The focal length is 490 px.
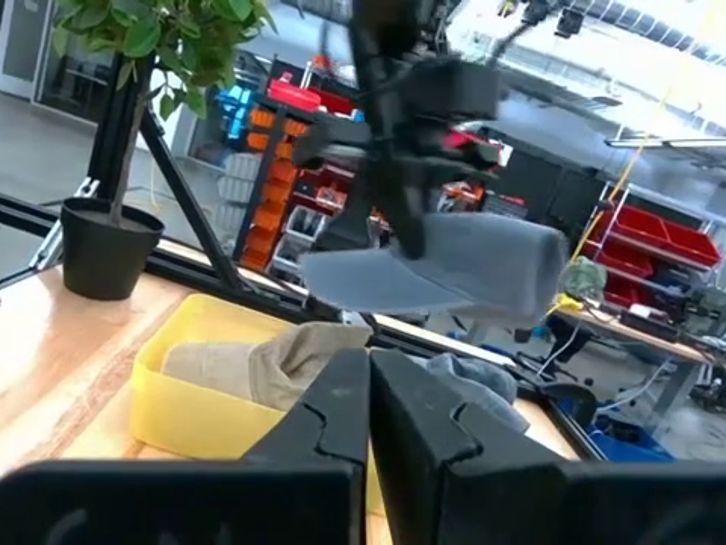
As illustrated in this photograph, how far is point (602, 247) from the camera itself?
370.8 cm

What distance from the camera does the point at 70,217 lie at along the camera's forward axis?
0.51m

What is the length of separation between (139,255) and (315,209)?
1818 mm

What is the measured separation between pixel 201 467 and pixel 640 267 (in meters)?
4.22

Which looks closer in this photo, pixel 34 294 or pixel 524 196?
pixel 34 294

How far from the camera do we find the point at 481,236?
355mm

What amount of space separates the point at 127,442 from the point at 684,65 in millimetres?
4807

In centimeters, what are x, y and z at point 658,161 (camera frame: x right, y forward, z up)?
(258.8, 450.3, 97.9)

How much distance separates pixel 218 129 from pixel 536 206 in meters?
2.53

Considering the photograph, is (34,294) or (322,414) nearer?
(322,414)

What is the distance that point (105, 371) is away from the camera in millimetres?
417

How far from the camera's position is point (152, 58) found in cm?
46.7

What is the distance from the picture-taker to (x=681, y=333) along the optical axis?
2.45 m

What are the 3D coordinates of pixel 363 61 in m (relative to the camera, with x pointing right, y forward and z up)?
(0.000, 0.365, 0.158)

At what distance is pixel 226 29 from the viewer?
0.45 metres

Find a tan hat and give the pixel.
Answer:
(271, 364)

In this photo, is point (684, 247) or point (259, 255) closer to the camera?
point (259, 255)

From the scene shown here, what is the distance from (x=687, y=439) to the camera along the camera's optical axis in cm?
308.9
